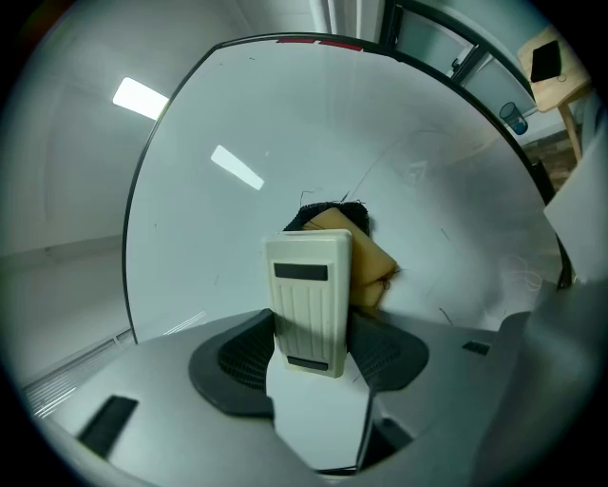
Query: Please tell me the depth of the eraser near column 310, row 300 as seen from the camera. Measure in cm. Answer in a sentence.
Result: As far as I can tell, the eraser near column 310, row 300 is 7.7 centimetres from the camera.
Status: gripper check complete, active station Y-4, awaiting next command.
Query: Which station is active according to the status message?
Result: The active station is Y-4.
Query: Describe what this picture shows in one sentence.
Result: A gripper with dark fingers holds a pale ribbed block with two black strips in front of a large glossy white board, with tan and black material behind the block.
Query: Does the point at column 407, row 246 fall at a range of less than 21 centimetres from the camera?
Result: yes
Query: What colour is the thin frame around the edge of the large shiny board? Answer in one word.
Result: Black
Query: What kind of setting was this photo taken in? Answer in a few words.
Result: An indoor room
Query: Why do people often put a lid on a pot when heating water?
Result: A lid keeps the heat in, so the water boils sooner.
